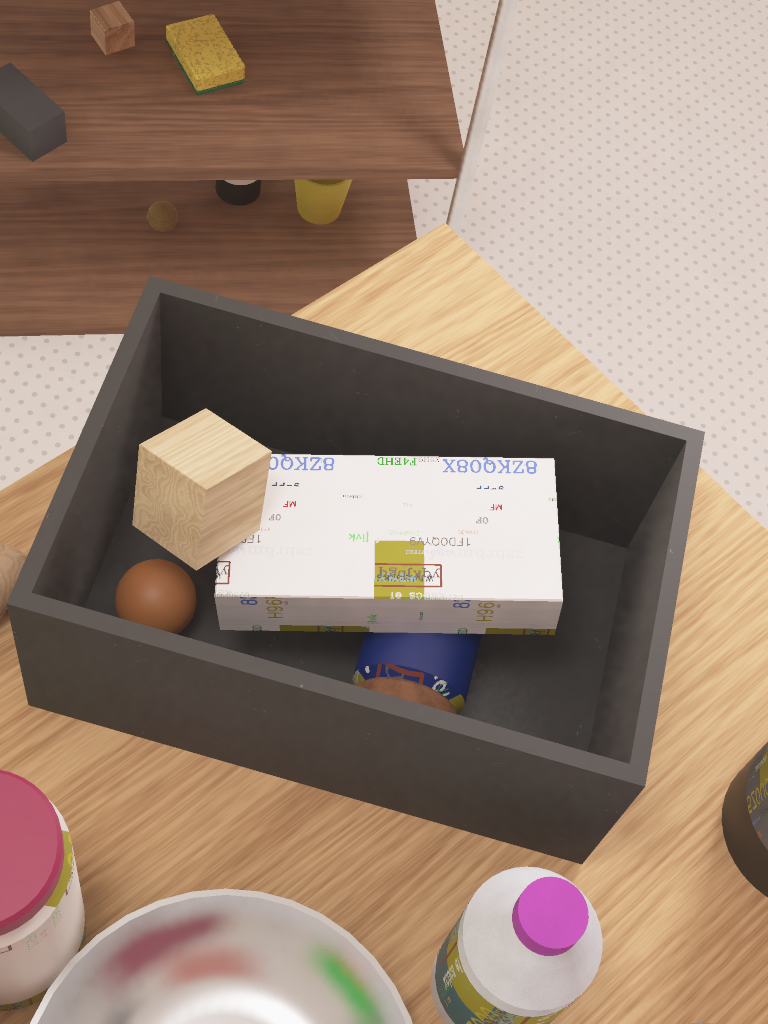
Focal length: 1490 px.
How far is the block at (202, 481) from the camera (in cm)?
72.3
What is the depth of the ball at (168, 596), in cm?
77.3
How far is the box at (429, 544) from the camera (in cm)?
74.3
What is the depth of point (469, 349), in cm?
92.8
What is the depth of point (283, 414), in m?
0.838
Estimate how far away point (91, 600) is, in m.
0.808
